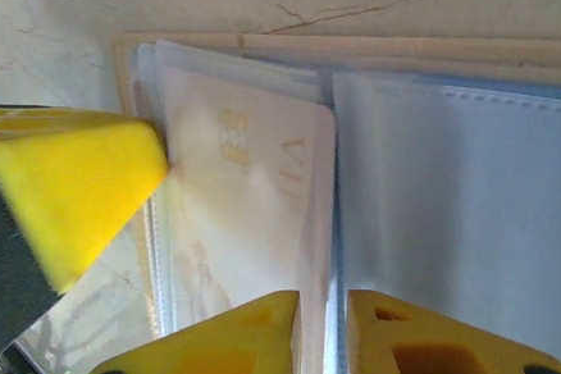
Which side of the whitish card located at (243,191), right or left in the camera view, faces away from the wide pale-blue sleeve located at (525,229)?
left
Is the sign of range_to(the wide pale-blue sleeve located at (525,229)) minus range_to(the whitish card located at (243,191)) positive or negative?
negative
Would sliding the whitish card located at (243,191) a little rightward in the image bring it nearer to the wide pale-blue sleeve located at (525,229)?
yes
